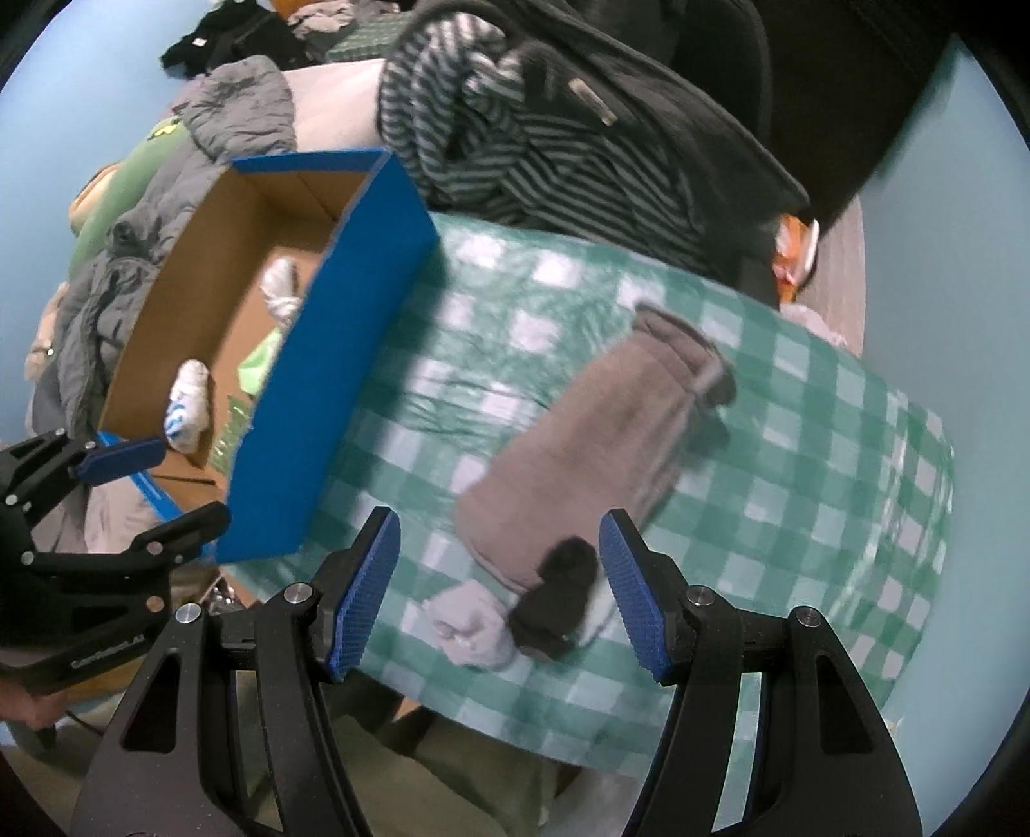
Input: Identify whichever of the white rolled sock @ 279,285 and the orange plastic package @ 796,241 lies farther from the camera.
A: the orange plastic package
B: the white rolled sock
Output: A
